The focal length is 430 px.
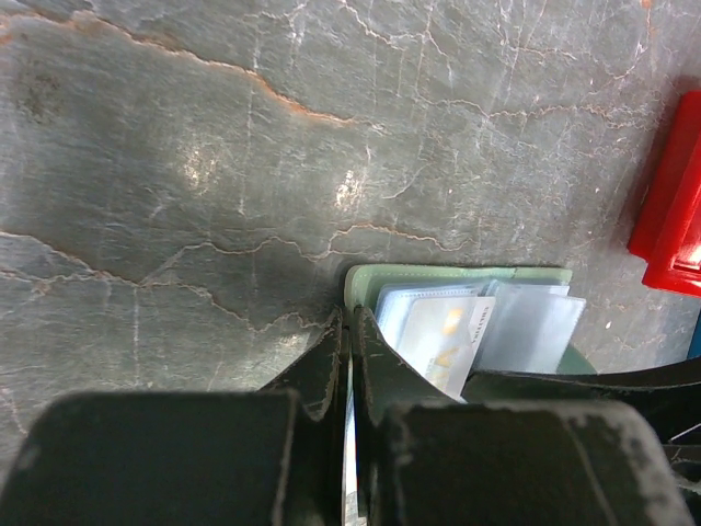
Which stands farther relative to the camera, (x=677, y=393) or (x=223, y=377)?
(x=677, y=393)

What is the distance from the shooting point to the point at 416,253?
0.165m

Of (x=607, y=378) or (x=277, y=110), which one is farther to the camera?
(x=607, y=378)

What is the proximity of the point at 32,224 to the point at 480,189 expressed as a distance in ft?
0.480

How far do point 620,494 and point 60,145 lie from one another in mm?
108

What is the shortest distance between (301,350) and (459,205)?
0.082 m

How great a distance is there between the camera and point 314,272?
0.459 feet

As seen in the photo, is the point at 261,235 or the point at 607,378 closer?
the point at 261,235

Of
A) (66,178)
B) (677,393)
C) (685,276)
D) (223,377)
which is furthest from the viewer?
(685,276)

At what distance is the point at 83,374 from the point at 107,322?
1.5cm

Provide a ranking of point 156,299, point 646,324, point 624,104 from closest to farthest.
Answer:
point 156,299, point 624,104, point 646,324

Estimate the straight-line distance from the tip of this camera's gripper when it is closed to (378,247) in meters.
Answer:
0.028

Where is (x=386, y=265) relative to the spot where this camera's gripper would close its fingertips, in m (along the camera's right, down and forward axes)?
(0.013, -0.019, 0.007)

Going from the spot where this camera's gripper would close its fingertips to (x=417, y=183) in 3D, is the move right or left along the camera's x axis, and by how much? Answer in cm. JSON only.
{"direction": "right", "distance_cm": 2.4}

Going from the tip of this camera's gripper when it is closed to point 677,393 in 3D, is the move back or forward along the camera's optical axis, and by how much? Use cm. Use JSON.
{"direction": "forward", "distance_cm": 2.3}

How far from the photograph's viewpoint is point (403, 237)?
157 millimetres

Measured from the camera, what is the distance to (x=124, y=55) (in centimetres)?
8.9

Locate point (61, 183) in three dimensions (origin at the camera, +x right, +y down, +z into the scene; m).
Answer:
(-0.063, -0.017, 0.091)

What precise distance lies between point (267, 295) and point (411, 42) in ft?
0.290

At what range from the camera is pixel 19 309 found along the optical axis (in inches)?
3.74

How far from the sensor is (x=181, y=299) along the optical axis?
4.59 inches

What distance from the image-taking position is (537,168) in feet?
0.626

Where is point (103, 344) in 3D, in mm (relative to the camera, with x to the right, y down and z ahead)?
(-65, 21, 109)

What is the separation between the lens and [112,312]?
4.22 inches

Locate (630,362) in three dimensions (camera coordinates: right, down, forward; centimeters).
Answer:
(25.1, 9.0, 39.0)

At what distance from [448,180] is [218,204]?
8.6 centimetres

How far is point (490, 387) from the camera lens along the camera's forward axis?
199 millimetres
